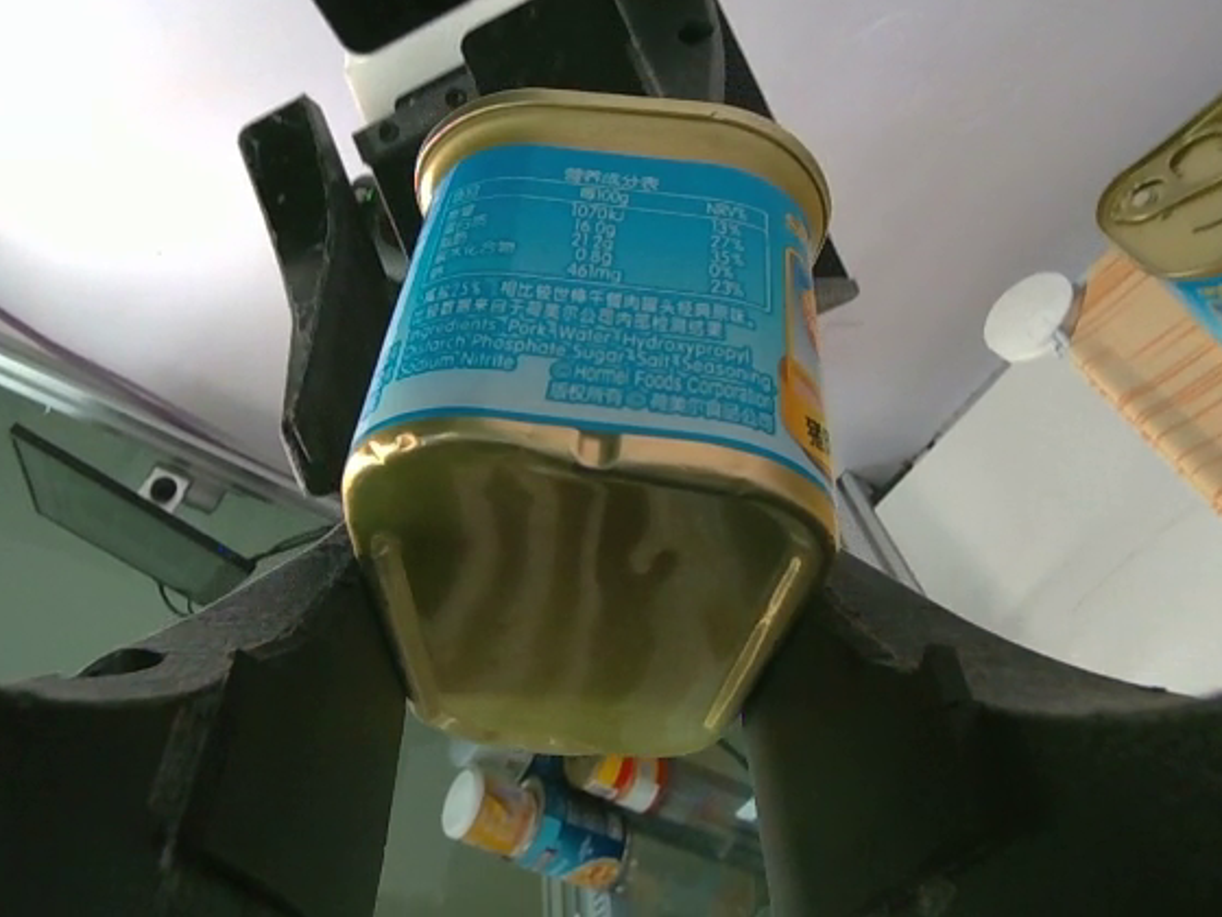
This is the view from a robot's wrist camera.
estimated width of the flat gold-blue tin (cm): 4.8
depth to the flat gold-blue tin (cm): 8.8
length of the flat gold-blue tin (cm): 8.8
